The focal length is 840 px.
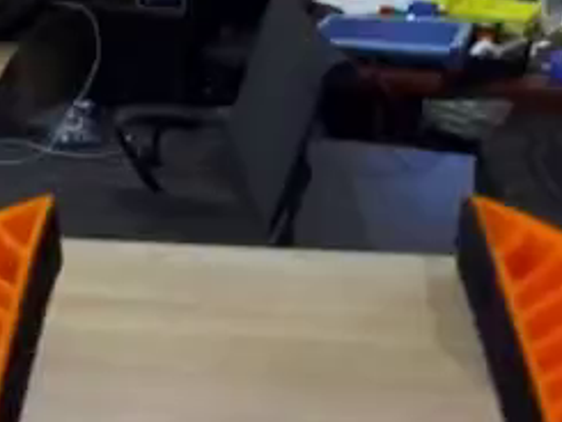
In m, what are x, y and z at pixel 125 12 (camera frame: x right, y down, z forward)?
(-0.573, -0.728, 3.035)

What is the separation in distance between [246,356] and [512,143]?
267 mm

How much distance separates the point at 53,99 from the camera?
331.0 centimetres

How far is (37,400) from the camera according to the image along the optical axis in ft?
1.898

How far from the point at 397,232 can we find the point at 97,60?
6.377ft

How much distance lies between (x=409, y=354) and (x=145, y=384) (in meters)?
0.196

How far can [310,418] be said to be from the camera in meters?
0.569

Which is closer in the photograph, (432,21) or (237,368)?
(237,368)

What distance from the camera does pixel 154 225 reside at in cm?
194.2

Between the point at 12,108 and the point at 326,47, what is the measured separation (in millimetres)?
2202

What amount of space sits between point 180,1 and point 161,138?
1.689 ft

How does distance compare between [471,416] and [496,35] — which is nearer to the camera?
[471,416]

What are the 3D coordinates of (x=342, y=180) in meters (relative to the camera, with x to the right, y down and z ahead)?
(0.118, -0.061, 1.623)

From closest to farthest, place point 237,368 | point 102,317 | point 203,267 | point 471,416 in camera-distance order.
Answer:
point 471,416 → point 237,368 → point 102,317 → point 203,267

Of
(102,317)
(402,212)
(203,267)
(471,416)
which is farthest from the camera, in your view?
(402,212)

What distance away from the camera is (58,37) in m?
3.246

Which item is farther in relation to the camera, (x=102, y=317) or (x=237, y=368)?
(x=102, y=317)

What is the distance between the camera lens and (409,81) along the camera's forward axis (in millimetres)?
1469

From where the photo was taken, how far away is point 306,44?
4.409 feet

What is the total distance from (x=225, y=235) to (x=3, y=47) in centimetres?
173.0

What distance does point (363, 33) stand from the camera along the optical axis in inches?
62.60

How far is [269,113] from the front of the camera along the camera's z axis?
144.2 cm

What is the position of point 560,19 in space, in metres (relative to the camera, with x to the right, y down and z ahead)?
(0.559, -0.385, 1.685)
